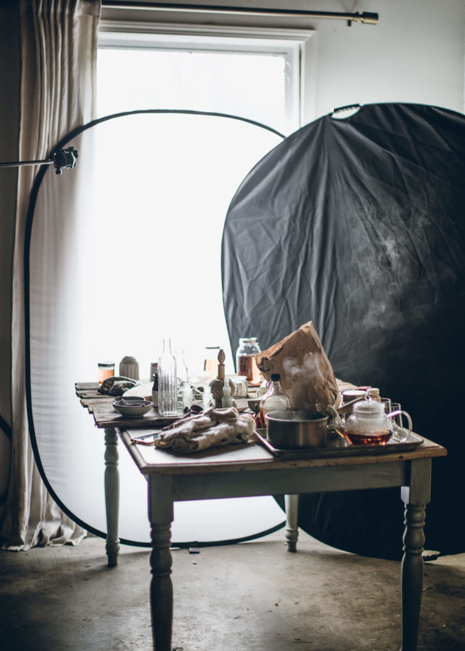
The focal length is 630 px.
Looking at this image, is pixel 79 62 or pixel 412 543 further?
pixel 79 62

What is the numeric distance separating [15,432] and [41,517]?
1.30 feet

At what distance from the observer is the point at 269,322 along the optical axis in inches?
111

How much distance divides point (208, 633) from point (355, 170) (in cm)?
189

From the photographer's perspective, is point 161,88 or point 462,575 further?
point 161,88

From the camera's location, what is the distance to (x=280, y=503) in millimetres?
2754

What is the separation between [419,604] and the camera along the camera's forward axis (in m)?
1.67

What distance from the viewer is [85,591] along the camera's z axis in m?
2.26

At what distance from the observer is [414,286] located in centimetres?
253

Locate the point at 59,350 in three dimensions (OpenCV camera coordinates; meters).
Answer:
(-0.74, 0.11, 2.70)

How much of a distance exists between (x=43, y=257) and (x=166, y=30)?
1160mm

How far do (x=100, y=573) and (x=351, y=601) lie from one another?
0.96 meters

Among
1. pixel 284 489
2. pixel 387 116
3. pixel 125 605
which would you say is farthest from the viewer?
pixel 387 116

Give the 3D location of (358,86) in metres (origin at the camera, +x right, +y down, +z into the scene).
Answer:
(0.60, -1.14, 3.00)

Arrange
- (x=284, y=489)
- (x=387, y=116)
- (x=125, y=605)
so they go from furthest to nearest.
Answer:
(x=387, y=116)
(x=125, y=605)
(x=284, y=489)

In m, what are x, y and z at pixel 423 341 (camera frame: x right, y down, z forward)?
(0.76, 0.07, 2.50)

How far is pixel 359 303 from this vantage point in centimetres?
268

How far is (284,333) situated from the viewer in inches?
110

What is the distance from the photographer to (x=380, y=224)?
2.63 m

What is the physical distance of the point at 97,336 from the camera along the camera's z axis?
2.74 meters

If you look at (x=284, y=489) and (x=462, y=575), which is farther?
(x=462, y=575)

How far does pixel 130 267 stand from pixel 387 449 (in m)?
1.56

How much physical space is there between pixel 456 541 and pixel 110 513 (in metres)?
1.37
